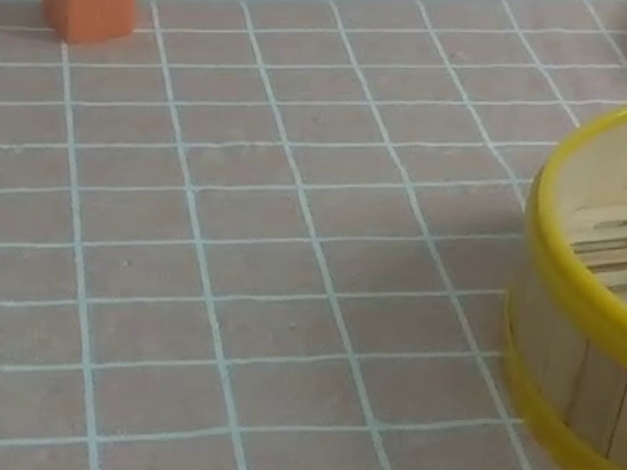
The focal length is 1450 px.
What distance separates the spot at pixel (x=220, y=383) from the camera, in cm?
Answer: Around 50.1cm
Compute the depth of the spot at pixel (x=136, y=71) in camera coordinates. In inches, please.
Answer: Around 27.3in
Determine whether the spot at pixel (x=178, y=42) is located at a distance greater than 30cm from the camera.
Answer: Yes
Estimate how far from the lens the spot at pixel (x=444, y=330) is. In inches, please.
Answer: Around 21.3in
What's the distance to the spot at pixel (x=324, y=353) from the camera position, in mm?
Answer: Around 523mm
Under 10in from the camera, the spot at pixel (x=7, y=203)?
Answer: No
